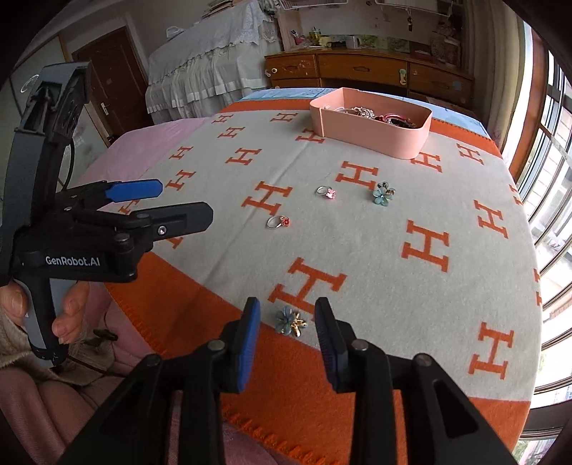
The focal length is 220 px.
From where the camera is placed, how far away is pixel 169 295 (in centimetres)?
18.7

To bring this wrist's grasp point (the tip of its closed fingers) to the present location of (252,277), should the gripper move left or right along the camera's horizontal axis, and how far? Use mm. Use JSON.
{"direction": "left", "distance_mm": 30}

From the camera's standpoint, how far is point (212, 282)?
18.7 centimetres

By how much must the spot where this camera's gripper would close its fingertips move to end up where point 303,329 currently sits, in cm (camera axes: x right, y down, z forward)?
(1.1, 2.4, 2.1)

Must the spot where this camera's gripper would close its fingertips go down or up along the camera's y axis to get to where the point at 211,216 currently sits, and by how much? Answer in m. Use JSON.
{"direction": "up", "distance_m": 0.055}

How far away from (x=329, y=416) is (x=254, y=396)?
54mm

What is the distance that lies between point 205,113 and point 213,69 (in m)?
0.39

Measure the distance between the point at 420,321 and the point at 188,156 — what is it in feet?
1.38

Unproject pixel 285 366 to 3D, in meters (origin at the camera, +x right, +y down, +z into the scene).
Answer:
(-0.001, 0.084, 0.136)

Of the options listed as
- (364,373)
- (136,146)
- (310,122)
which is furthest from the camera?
(136,146)

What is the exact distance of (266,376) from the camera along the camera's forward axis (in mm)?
134

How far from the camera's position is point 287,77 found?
1028 mm

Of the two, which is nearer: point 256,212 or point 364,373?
point 364,373

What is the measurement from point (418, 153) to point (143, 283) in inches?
14.94

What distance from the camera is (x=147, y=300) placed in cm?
18.7

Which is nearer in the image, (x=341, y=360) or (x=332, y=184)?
(x=341, y=360)

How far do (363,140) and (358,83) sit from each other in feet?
3.38

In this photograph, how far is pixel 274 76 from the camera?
1.05m

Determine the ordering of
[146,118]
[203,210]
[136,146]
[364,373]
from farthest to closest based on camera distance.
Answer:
[146,118], [136,146], [203,210], [364,373]

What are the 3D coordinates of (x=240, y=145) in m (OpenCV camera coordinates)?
(-0.078, -0.167, 0.330)

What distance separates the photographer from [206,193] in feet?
0.88

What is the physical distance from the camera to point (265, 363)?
0.14 meters

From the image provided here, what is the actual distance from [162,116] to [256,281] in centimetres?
239.0

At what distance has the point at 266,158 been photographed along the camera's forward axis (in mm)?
287

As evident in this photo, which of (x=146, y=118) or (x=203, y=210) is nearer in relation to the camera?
(x=203, y=210)

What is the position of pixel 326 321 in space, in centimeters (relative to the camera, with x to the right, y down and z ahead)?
(1.7, 3.3, 9.0)

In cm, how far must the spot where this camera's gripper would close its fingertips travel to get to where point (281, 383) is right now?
5.8
